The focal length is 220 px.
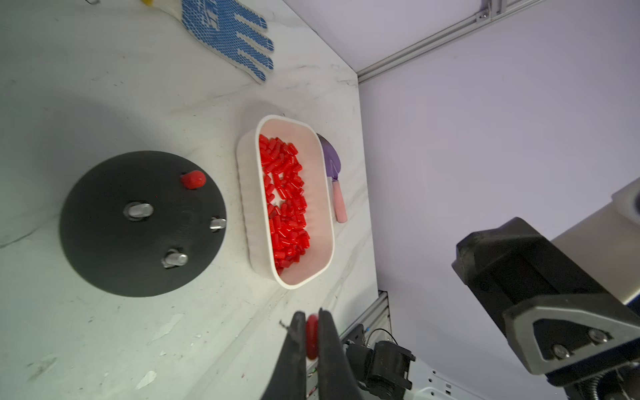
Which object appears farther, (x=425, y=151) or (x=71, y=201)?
(x=425, y=151)

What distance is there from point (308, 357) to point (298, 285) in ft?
0.871

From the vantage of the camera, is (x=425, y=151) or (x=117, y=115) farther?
(x=425, y=151)

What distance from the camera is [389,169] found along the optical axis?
77.8 cm

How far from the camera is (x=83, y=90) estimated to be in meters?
0.219

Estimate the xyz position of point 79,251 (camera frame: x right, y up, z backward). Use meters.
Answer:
(-0.156, -0.033, -0.148)

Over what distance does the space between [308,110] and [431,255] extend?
555 mm

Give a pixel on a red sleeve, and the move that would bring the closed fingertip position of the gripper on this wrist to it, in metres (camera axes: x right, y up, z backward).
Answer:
(193, 179), offset (-0.092, 0.063, -0.075)

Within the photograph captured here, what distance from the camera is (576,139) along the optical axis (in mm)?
513

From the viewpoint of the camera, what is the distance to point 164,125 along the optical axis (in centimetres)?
27.4

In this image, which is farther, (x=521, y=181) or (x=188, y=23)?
(x=521, y=181)

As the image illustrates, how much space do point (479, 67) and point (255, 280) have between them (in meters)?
0.761

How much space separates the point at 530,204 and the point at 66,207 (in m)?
0.823

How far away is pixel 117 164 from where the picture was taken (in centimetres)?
16.5

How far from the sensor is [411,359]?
0.443 meters

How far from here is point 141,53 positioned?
26.2 centimetres

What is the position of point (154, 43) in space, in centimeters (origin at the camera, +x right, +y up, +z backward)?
(-19.6, 17.6, -27.3)

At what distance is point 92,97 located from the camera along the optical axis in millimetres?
224
